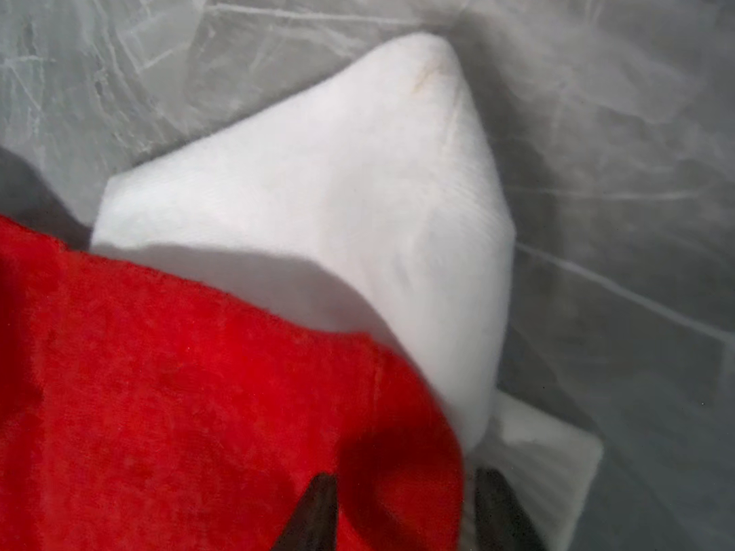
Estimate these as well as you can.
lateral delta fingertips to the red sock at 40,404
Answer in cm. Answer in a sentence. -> For the fingers to line up with the red sock at 40,404, the hand should shift 9.1 cm left.
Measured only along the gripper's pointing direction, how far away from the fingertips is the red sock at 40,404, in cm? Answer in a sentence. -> The forward offset of the red sock at 40,404 from the gripper's fingertips along the tool axis is 2.3 cm.
